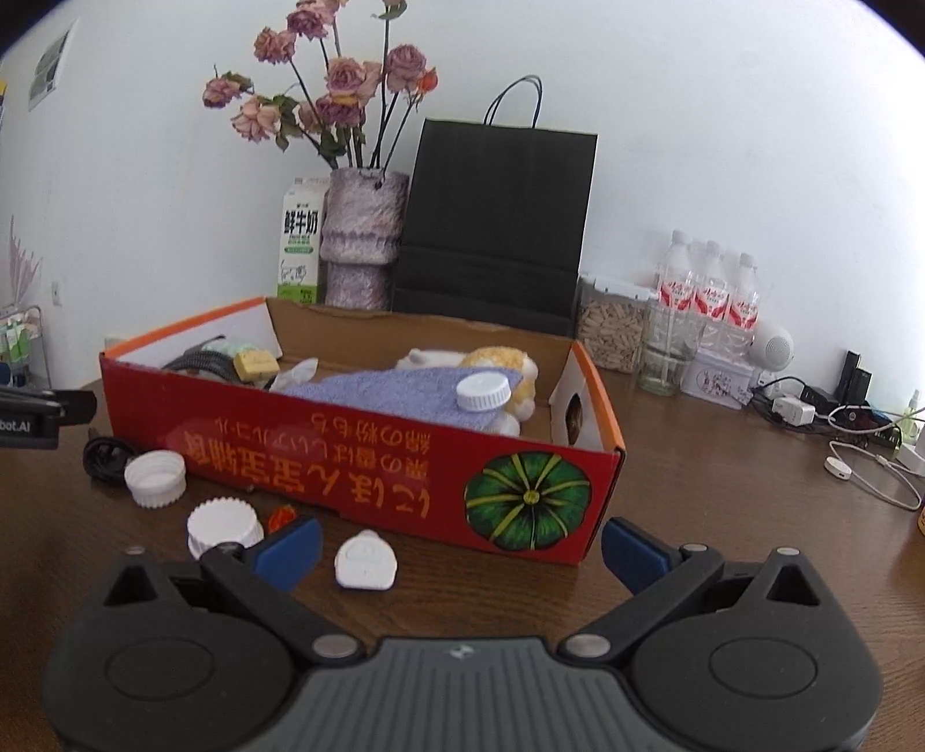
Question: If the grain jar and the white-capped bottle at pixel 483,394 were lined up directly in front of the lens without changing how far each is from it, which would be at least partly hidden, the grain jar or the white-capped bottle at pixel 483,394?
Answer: the grain jar

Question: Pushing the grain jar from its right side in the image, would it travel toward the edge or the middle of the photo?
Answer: the middle

